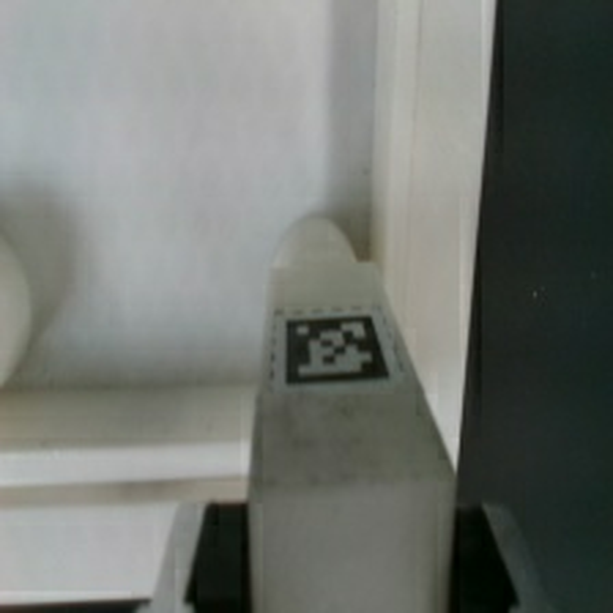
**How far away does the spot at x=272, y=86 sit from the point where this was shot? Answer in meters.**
0.143 meters

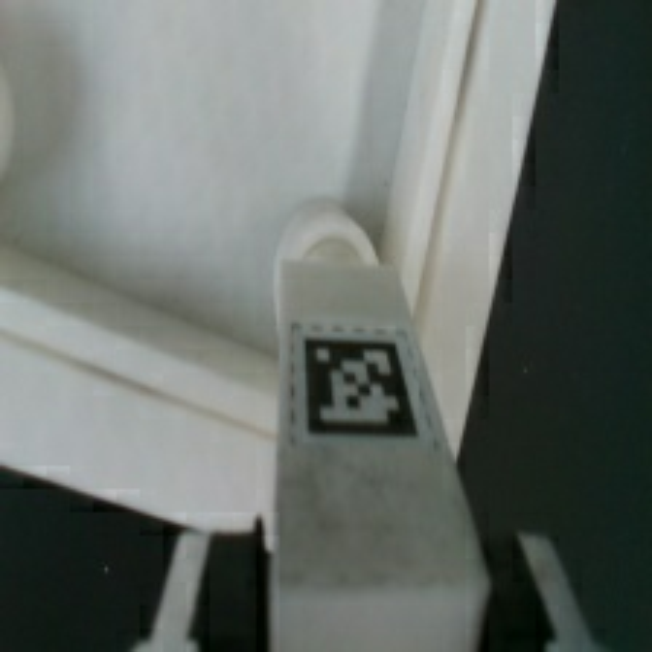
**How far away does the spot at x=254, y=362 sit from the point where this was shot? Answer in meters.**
0.155 meters

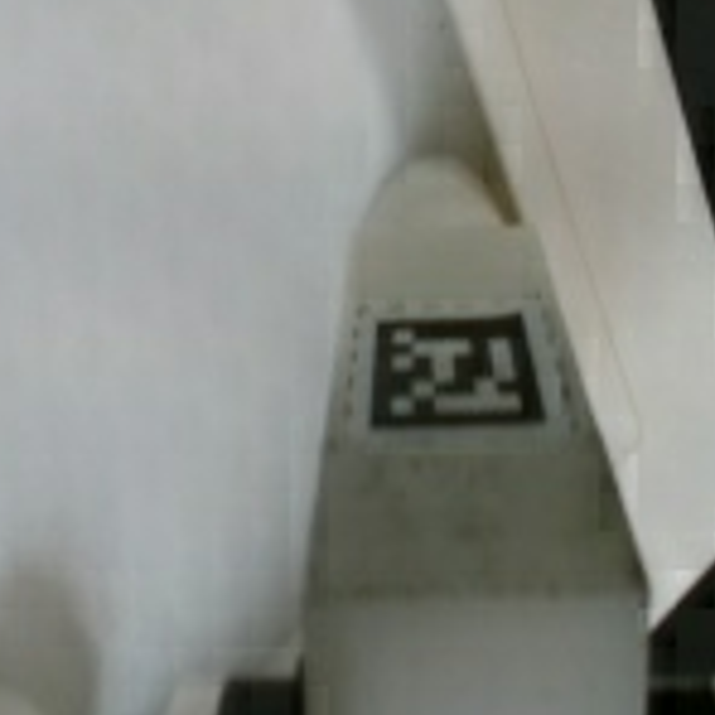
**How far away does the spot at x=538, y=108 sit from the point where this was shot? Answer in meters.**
0.124 meters

